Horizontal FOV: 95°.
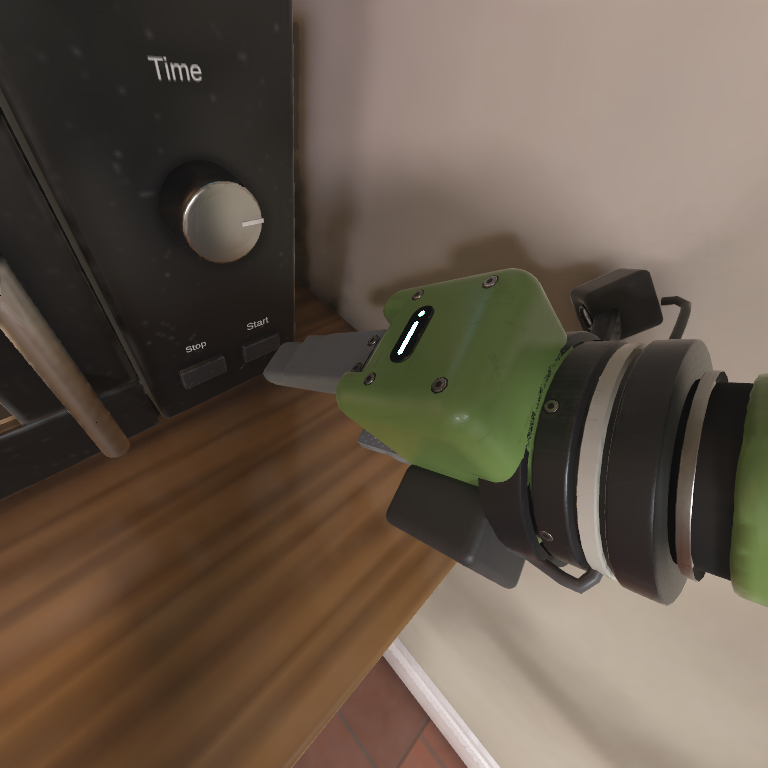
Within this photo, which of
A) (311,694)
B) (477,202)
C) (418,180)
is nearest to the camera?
(311,694)

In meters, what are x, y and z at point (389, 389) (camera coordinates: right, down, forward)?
(0.001, 0.001, 0.087)

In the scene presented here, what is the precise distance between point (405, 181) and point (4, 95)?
7.96 inches

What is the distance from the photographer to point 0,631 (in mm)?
177

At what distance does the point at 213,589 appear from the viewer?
0.20 metres

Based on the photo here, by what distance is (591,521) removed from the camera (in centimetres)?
7.6

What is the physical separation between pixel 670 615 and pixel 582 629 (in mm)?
103

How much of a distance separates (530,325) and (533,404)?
0.02 m

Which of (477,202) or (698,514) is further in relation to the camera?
(477,202)

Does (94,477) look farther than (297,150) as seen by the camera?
No

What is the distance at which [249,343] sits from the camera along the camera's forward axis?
256mm

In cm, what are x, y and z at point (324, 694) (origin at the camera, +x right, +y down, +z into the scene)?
(-3.1, 16.2, 18.4)

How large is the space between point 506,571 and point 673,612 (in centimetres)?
25.6

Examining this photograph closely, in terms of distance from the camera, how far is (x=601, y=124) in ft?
0.54

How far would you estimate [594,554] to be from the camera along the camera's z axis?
0.08 metres

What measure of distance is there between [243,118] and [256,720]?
0.29m

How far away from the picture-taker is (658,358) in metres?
0.08

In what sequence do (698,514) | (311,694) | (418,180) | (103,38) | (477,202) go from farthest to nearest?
(418,180)
(477,202)
(311,694)
(103,38)
(698,514)

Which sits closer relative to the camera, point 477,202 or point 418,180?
point 477,202

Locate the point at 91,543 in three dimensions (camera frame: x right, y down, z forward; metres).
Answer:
(-0.173, 0.094, 0.208)

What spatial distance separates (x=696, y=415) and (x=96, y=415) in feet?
0.69

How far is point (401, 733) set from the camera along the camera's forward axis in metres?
0.84

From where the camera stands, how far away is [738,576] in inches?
2.60
